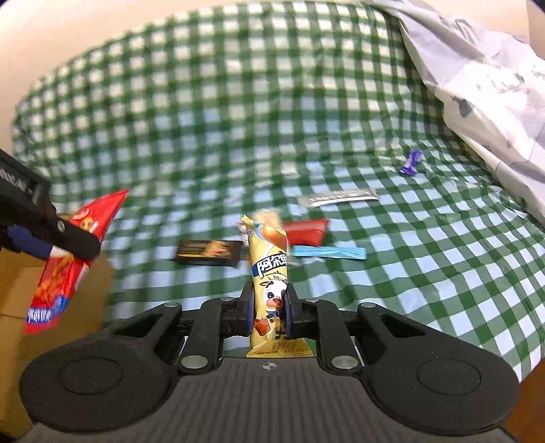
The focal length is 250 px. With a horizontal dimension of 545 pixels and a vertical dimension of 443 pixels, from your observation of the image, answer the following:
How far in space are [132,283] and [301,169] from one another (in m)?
0.424

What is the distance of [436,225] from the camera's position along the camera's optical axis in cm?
39.2

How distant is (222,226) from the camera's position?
0.450 metres

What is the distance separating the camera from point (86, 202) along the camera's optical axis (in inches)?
22.33

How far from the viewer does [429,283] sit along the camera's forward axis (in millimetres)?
302

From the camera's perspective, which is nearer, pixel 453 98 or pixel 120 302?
pixel 120 302

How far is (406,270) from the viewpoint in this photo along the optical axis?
12.97 inches

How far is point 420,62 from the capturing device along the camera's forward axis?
48.9cm

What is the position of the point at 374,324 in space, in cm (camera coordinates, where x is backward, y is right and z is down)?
(-7.5, 3.4, 3.2)

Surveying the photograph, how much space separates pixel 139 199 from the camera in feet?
1.762

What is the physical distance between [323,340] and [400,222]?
1.334ft

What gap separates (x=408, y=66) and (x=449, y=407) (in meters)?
0.815

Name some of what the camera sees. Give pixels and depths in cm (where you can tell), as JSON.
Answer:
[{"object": "yellow cow-print snack stick", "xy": [269, 266], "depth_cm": 14.1}, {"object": "dark cracker packet", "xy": [208, 252], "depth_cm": 38.5}, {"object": "blue stick", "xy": [327, 252], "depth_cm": 37.0}, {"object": "white plastic bag", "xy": [484, 85]}, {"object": "purple candy", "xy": [410, 164], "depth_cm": 52.9}, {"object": "green checked cloth", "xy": [238, 119], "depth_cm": 55.5}]

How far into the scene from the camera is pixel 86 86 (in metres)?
0.459

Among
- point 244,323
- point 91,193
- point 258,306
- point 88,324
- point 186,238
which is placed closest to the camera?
point 244,323

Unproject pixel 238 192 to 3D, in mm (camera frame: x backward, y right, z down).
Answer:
(-527, -66, -74)

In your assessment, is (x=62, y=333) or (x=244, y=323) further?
(x=62, y=333)

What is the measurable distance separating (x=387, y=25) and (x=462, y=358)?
2.653 feet
